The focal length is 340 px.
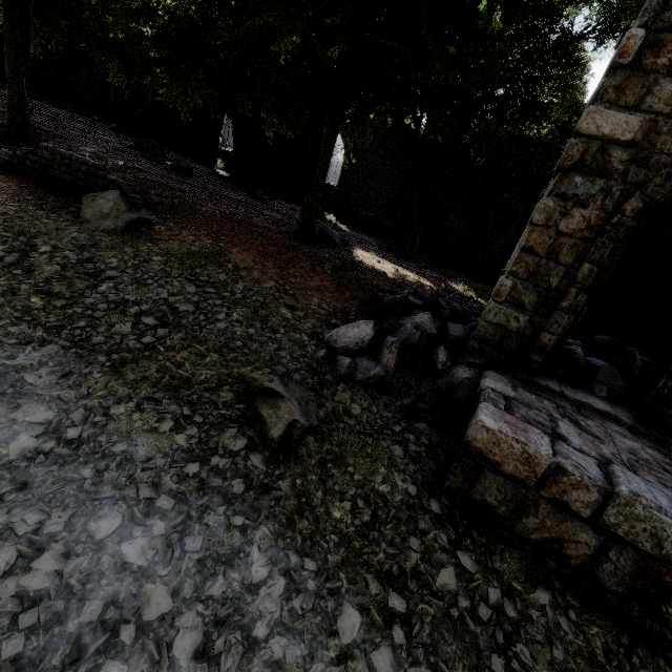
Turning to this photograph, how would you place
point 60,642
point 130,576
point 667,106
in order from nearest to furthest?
point 60,642, point 130,576, point 667,106

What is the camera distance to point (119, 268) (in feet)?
21.1

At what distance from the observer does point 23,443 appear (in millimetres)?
3520

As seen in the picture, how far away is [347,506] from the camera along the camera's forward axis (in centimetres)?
394

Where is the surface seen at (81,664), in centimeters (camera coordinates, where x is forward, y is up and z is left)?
(246, -240, 186)

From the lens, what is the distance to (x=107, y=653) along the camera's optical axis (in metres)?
2.53

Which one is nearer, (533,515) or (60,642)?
(60,642)

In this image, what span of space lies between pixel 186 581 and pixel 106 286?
5038mm

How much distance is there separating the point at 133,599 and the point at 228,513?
973 mm

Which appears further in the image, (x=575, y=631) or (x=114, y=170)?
(x=114, y=170)

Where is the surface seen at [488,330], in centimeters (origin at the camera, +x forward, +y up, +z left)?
(588, 10, -267)

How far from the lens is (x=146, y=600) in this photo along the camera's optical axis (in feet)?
9.26

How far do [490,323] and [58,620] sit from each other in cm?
630

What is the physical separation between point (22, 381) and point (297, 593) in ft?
13.3

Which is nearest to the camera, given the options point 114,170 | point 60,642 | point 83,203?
point 60,642

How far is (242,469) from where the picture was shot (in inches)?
155

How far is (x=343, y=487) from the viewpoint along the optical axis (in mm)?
4129

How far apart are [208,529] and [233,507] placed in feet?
1.03

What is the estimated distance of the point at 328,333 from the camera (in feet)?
20.7

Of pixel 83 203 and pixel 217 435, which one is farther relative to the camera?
pixel 83 203

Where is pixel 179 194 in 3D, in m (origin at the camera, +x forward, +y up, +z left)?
(10.14, 4.26, 4.74)

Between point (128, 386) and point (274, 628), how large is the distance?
3.25 meters

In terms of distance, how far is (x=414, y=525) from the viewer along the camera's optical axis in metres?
3.99
